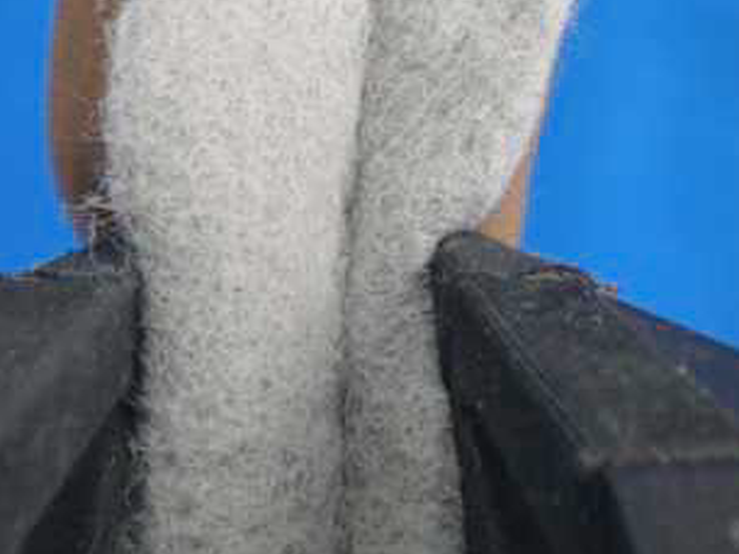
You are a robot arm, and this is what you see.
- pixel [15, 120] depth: 287 mm
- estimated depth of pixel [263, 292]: 148 mm
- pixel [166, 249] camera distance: 145 mm
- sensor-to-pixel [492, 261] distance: 145 mm
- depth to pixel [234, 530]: 153 mm
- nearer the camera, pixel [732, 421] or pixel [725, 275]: pixel [732, 421]
